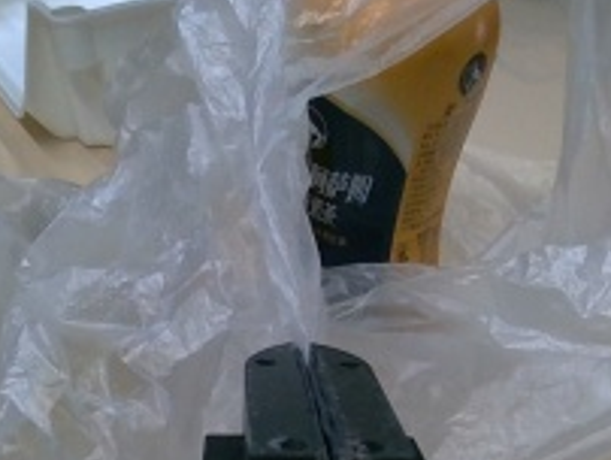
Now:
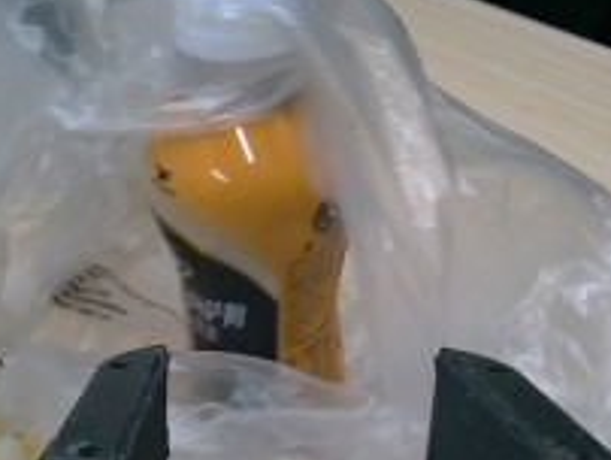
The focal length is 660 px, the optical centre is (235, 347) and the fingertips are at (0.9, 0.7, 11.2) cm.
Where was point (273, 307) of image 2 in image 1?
[402, 179]
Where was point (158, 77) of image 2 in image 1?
out of view
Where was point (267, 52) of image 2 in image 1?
out of view
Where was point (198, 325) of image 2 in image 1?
[315, 205]
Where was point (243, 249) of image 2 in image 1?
[389, 110]
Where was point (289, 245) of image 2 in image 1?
[433, 106]
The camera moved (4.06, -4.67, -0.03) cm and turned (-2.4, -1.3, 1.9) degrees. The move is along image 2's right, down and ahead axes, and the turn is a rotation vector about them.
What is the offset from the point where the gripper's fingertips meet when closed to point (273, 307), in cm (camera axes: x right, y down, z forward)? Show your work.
In image 1: (402, 179)
Lens distortion: small
Corrected for the turn = (402, 179) rotated by (2.4, 1.3, -1.9) degrees = (414, 142)
Parallax in y = 142 − 307 = -165 px
Pixels from centre = 142 − 347 = -205 px
Depth = (focal length × move down − pixels from centre × move ahead) ÷ parallax = (660 × (-4.67) − (-205) × (-0.03)) ÷ (-165) = (-3082.2 − 6.15) ÷ (-165) = -3088.35 ÷ (-165) = 18.7 cm
Right of the camera = (x − centre x) × depth ÷ focal length = (273 − 235) × 18.7 ÷ 660 = 1.1 cm
Down from the camera = (y − centre y) × depth ÷ focal length = (307 − 347) × 18.7 ÷ 660 = -1.1 cm
From the fingertips = (right, down, depth) − fingertips = (1.1, -1.1, 18.7) − (0.9, 0.7, 11.2) = (0.2, -1.8, 7.5) cm
Would closing now pinch that exact spot? no
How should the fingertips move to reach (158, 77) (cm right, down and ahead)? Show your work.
In image 1: out of view, so can't triangulate
Depth by eye ≈ 16.1 cm
Right of the camera = (x − centre x) × depth ÷ focal length = (158 − 235) × 16.1 ÷ 660 = -1.9 cm
Down from the camera = (y − centre y) × depth ÷ focal length = (77 − 347) × 16.1 ÷ 660 = -6.6 cm
From the fingertips = (right, down, depth) − fingertips = (-1.9, -6.6, 16.1) − (0.9, 0.7, 11.2) = (-2.8, -7.3, 4.9) cm
Would closing now pinch that exact spot? no
